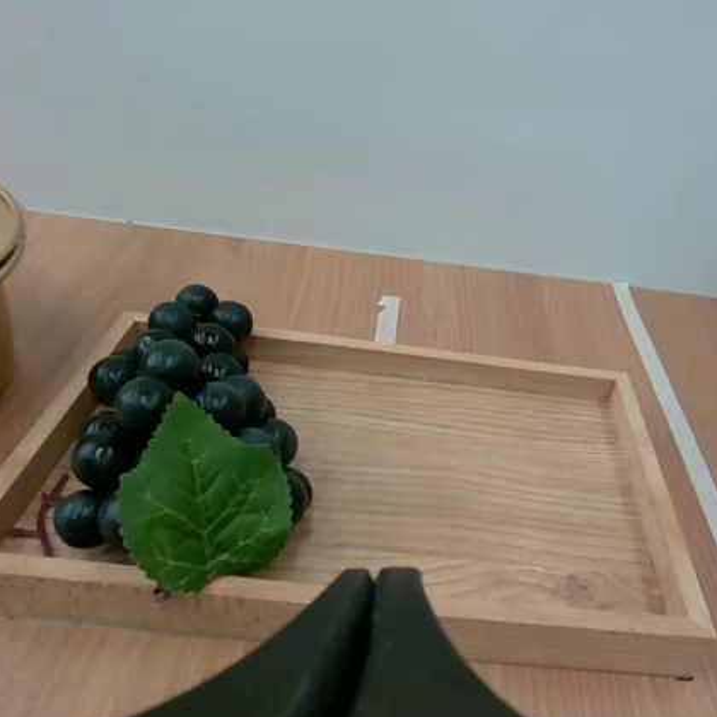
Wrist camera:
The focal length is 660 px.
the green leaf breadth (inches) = 2.1
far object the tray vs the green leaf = tray
